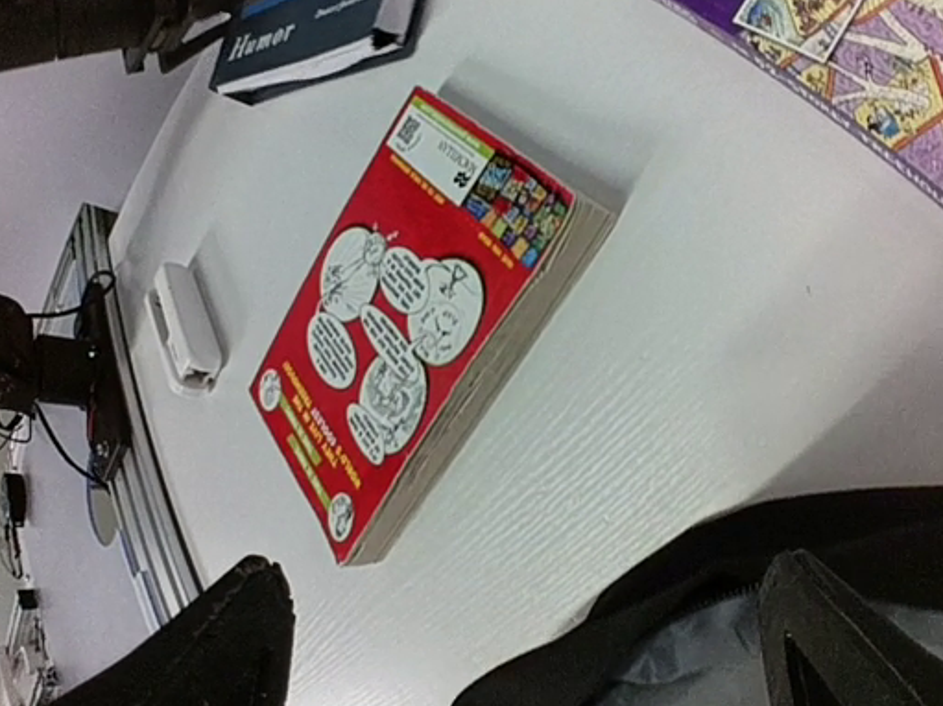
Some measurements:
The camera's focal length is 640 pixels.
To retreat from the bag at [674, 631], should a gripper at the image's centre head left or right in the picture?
Left

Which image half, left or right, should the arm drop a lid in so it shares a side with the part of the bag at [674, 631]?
Right

